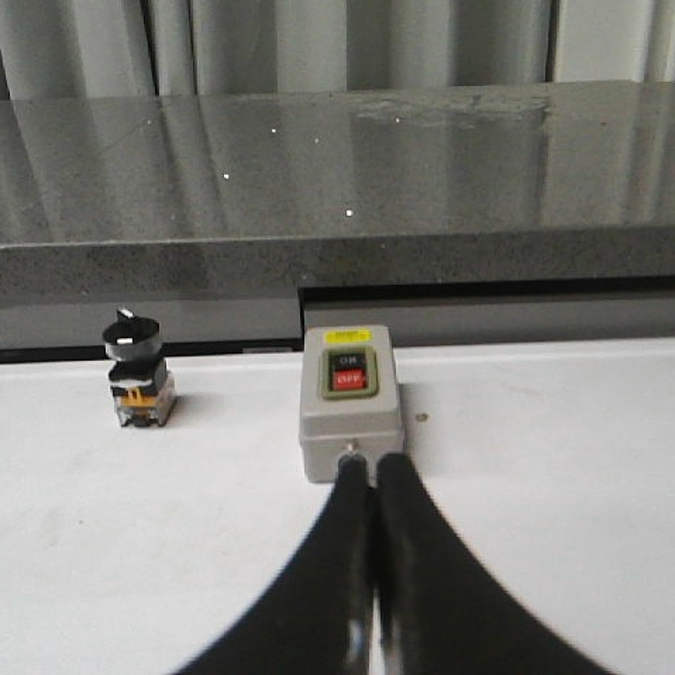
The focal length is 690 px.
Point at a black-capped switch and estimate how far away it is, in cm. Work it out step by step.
Pixel: (138, 372)
Opposite edges: (130, 311), (148, 425)
Size in the image = √((148 - 130)² + (425 - 311)²) = 115 px
Real size ≈ 7.5 cm
Distance = focal length × real size / size in the image = 690 × 7.5 / 115 = 45.0 cm
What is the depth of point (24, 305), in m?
0.519
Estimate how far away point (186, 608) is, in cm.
32.9
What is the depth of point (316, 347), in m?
0.444
